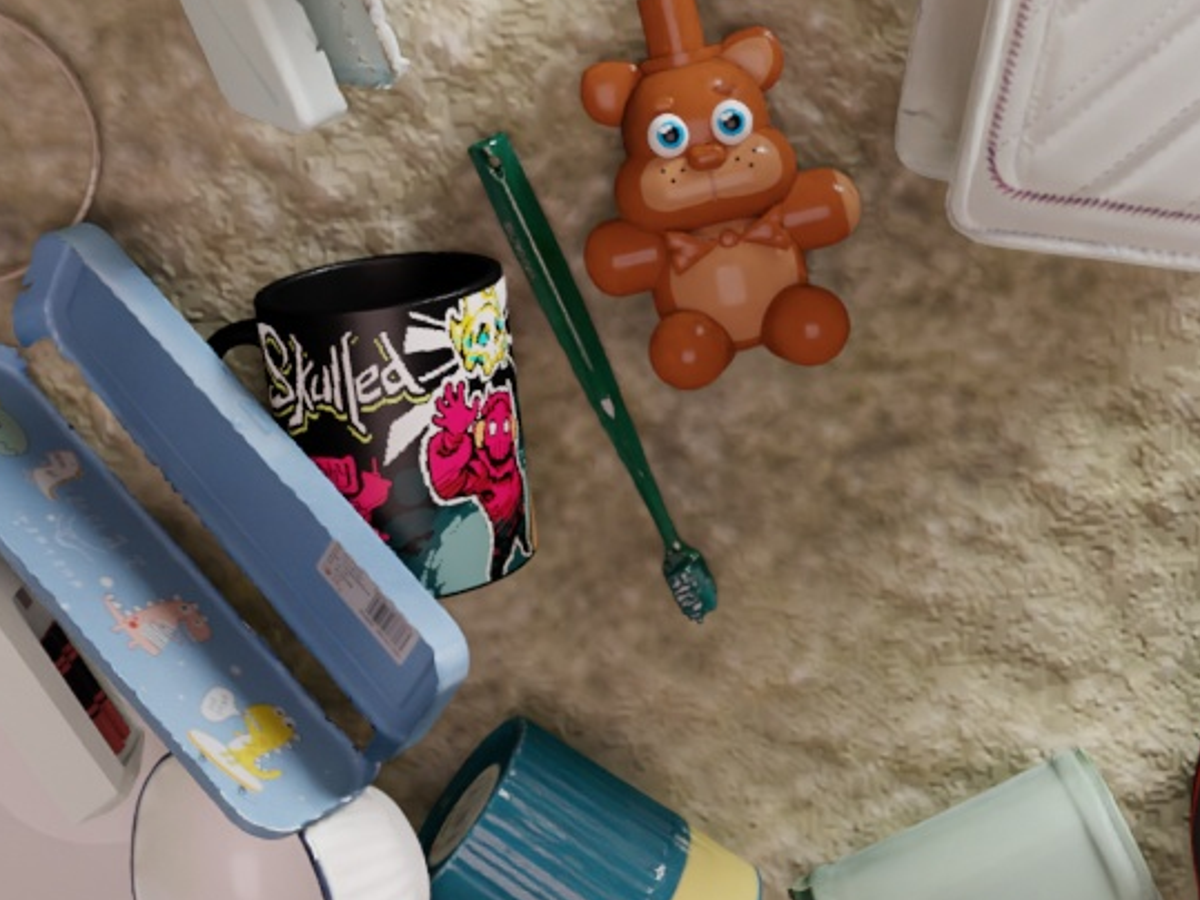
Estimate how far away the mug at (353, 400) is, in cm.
68.6
